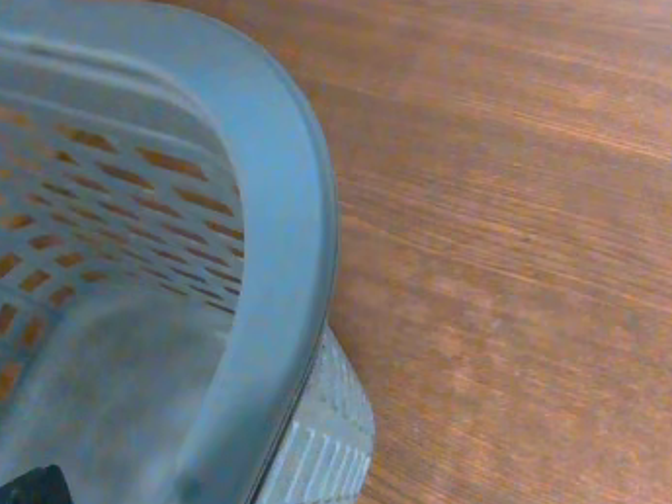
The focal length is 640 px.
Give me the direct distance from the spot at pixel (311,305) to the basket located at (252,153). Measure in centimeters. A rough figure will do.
approximately 3 cm
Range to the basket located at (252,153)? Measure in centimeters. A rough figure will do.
approximately 13 cm
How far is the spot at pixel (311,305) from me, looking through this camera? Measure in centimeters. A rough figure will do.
approximately 11 cm
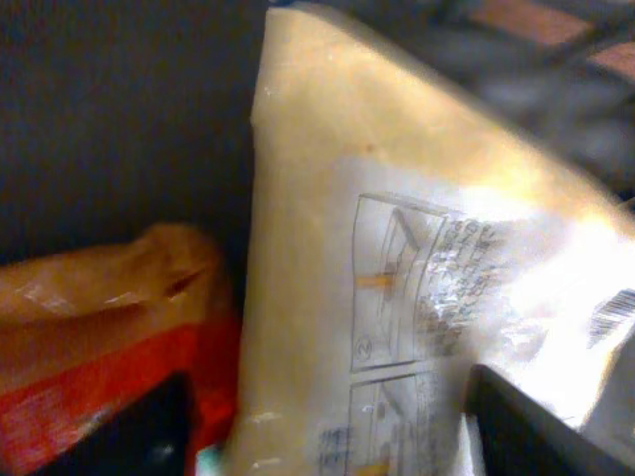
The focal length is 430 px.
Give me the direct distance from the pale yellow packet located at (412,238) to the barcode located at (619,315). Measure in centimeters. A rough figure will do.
approximately 8 cm
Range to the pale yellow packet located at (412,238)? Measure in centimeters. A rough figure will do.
approximately 9 cm
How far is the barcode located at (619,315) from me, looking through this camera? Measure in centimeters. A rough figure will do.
approximately 12 cm
